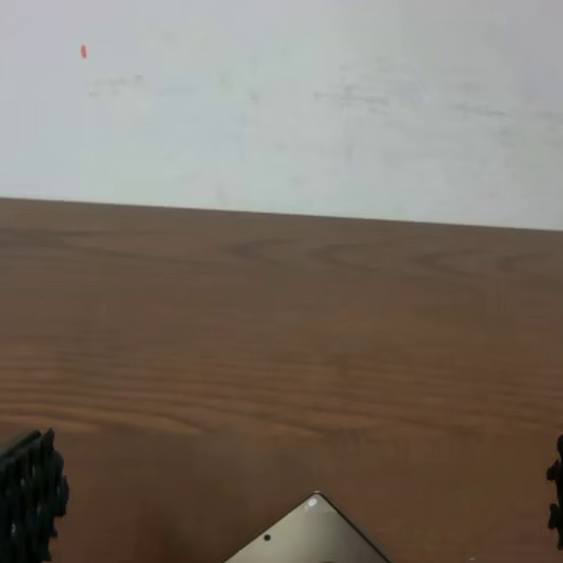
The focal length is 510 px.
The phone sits 19 cm from the gripper's fingertips.
